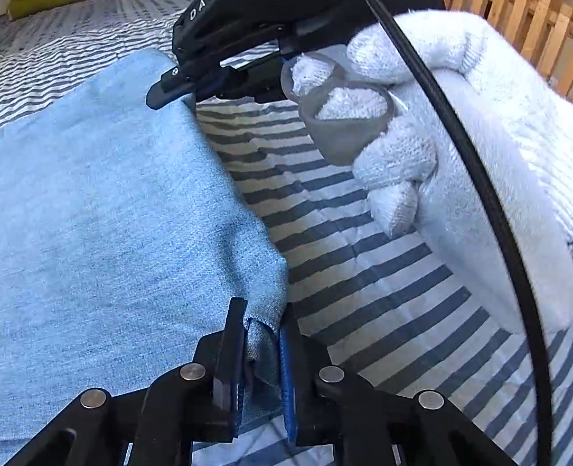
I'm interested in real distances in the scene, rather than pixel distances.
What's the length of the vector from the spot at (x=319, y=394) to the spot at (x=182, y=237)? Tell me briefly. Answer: Just about 5.0 inches.
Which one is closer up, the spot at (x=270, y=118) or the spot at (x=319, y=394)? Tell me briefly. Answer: The spot at (x=319, y=394) is closest.
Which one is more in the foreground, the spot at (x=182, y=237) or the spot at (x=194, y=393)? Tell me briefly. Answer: It's the spot at (x=194, y=393).
